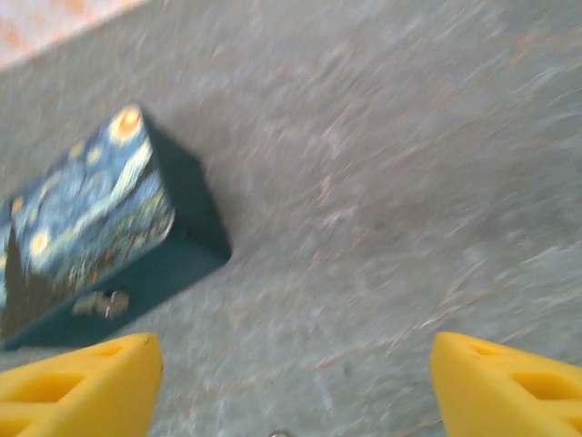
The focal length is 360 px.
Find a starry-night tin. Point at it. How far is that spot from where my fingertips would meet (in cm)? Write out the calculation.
Where the fingertips would meet: at (296, 349), depth ≈ 9.3 cm
Starry-night tin: at (118, 228), depth ≈ 23.5 cm
Ahead = object depth − fingertip depth = 23.5 − 9.3 = 14.2 cm
Right of the fingertips ≈ -11.7 cm
Down from the fingertips ≈ -2.7 cm
Distance = √(ahead² + right² + down²) = √(14.2² + (-11.7)² + (-2.7)²) = 18.6 cm
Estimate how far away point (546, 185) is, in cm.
21.4
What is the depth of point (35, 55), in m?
0.56
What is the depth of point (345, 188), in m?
0.27
